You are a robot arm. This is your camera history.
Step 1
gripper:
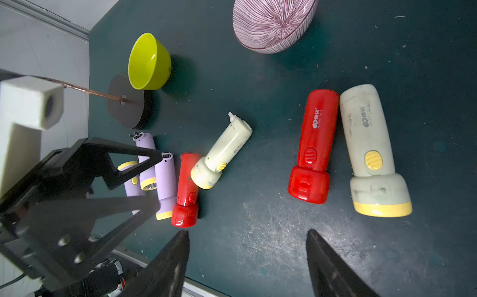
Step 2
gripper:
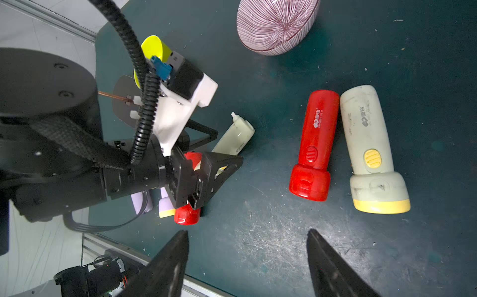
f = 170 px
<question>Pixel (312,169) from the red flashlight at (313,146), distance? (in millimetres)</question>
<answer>25</answer>
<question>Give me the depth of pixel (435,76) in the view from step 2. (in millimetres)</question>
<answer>172</answer>
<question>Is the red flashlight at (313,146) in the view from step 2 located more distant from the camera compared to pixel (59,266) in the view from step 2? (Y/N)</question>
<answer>N</answer>
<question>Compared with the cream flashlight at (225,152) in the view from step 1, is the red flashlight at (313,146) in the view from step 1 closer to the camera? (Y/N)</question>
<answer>Y</answer>
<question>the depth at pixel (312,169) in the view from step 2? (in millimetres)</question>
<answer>190</answer>
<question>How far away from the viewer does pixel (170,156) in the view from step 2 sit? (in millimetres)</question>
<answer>190</answer>
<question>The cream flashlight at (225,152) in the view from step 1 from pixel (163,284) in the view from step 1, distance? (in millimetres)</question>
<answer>191</answer>
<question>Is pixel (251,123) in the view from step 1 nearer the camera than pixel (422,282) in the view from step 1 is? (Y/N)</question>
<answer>N</answer>
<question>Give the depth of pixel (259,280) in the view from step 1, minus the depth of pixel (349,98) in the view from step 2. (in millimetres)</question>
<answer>68</answer>
